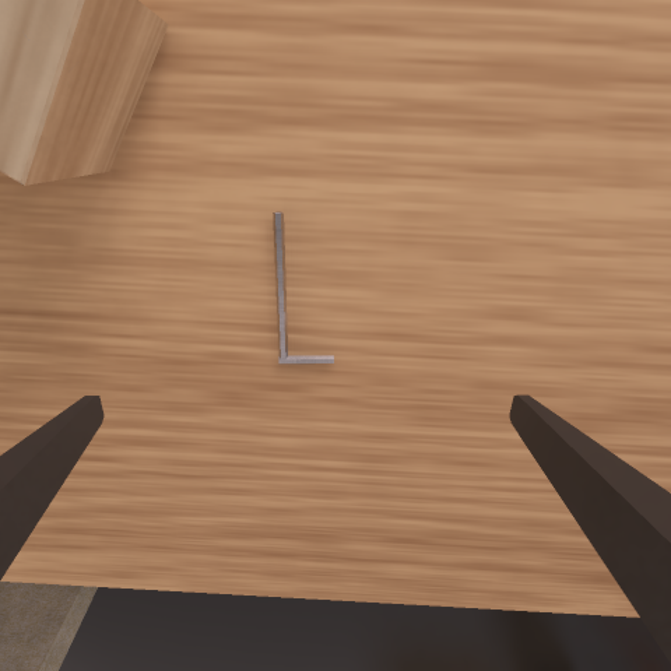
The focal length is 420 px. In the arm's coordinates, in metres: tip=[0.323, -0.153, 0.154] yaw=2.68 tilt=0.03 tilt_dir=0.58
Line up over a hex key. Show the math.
Hex key: pixel (283, 301)
Where the gripper would land: (307, 305)
Gap right in the image ≈ -0.009 m
Gap up in the image ≈ 0.003 m
Image right, in the arm's axes = (cos(yaw), sin(yaw)) = (cos(2.68), sin(2.68)) = (-0.895, 0.445)
Image up, in the arm's axes = (-sin(yaw), cos(yaw)) = (-0.445, -0.895)
Move = gap right · image right + gap up · image up = -0.009 · (-0.895, 0.445) + 0.003 · (-0.445, -0.895) = (0.007, -0.007) m
Target = tip + move = (0.323, -0.153) + (0.007, -0.007) = (0.330, -0.160) m
Distance to move = √(0.007² + (-0.007)²) = 0.010 m
Lined up to begin with (within 0.02 m)? 0.010 < 0.02, so yes
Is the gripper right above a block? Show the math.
Block: pixel (10, 76)
Where the gripper would land: (307, 305)
Gap right in the image ≈ -0.066 m
Gap up in the image ≈ 0.074 m
Image right, in the arm's axes = (cos(yaw), sin(yaw)) = (cos(2.68), sin(2.68)) = (-0.895, 0.445)
Image up, in the arm's axes = (-sin(yaw), cos(yaw)) = (-0.445, -0.895)
Move = gap right · image right + gap up · image up = -0.066 · (-0.895, 0.445) + 0.074 · (-0.445, -0.895) = (0.026, -0.096) m
Target = tip + move = (0.323, -0.153) + (0.026, -0.096) = (0.349, -0.249) m
Distance to move = √(0.026² + (-0.096)²) = 0.099 m
Lined up (within 0.02 m)? 0.099 ≥ 0.02, so no
